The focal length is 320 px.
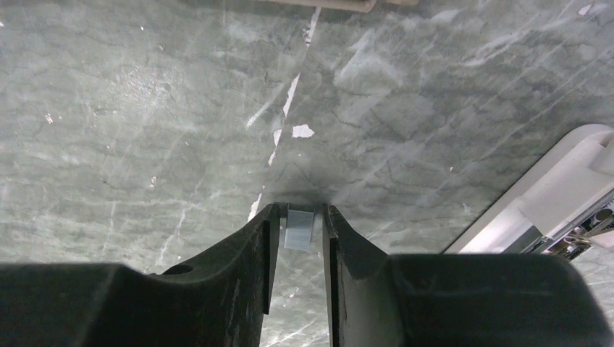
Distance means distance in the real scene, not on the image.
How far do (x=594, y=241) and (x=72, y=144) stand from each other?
8.38 inches

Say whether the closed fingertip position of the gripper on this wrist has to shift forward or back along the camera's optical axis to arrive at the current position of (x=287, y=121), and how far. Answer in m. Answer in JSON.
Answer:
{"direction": "back", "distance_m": 0.021}

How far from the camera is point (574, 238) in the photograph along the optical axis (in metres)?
0.118

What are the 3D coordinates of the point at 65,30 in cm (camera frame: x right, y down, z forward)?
(-8.9, -5.1, 11.2)

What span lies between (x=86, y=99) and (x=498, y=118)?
0.165 metres

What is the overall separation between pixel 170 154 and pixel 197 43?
0.051 metres

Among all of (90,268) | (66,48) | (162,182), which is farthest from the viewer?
(162,182)

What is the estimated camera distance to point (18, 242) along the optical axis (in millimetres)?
168

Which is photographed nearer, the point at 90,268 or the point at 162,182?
the point at 90,268

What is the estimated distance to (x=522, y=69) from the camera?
11.5cm

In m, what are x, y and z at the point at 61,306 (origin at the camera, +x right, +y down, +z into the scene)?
(-0.026, 0.014, 0.032)

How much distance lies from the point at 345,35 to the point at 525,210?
104mm

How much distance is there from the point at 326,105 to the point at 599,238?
0.111 m

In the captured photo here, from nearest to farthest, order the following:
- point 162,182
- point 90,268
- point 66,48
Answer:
point 90,268
point 66,48
point 162,182

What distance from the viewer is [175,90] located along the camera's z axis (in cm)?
12.2

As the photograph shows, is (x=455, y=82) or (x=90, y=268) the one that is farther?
(x=455, y=82)

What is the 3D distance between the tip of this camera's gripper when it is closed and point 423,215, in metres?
0.059

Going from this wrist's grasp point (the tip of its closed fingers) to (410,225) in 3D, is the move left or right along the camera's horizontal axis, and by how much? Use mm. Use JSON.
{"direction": "right", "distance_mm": 54}

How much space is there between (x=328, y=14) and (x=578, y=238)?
12.3 cm

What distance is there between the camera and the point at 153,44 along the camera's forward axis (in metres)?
0.113

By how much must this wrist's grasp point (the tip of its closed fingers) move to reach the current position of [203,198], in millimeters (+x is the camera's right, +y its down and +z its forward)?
(-47, -6, 1)

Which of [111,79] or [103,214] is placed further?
[103,214]

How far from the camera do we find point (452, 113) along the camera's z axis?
4.90 inches

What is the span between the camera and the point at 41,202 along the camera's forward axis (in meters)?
0.153

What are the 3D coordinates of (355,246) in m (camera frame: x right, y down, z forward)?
(0.012, 0.022, 0.091)

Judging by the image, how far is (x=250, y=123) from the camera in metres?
0.129

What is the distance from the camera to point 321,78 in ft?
0.389
